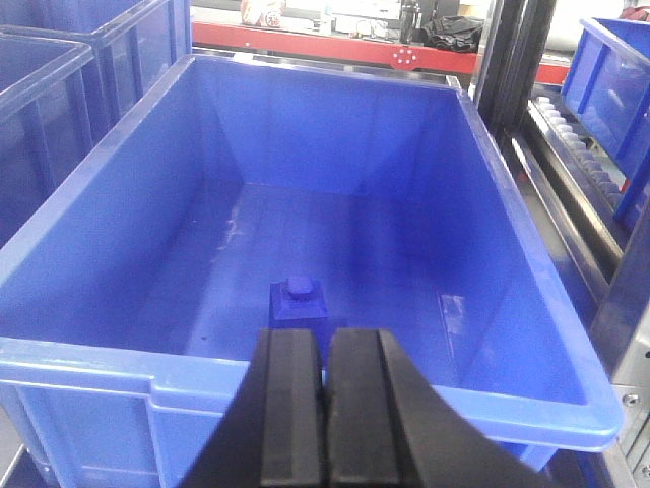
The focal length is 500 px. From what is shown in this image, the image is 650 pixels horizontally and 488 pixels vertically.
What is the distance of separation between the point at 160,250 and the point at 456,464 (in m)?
0.509

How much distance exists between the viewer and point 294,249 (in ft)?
1.945

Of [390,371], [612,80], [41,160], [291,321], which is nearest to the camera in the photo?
[390,371]

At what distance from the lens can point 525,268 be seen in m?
0.353

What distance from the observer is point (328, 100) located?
63.4 centimetres

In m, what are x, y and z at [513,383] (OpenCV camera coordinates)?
(0.130, 0.109, 0.350)

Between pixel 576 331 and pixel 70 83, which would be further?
pixel 70 83

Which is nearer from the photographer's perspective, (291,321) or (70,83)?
(291,321)

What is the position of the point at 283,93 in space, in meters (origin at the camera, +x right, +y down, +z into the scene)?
(-0.052, -0.169, 0.633)

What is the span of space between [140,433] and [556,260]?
57.2 cm

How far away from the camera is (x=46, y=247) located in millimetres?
323

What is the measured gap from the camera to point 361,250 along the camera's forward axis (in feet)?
1.977

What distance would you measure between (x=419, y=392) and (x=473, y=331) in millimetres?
375

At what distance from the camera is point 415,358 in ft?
1.539

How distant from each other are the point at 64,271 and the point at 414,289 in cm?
34.7

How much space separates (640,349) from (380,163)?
0.364m

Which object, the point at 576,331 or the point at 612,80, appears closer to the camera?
the point at 576,331

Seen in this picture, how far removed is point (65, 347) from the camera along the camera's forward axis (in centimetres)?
25.3

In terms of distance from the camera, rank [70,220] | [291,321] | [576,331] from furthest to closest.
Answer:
[291,321]
[70,220]
[576,331]

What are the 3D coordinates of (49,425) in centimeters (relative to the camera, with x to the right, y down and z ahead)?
(-15.7, 11.3, 28.7)

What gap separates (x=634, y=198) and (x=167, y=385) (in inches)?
26.91

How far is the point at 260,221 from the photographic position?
2.081 feet

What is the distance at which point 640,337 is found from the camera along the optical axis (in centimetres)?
43.3
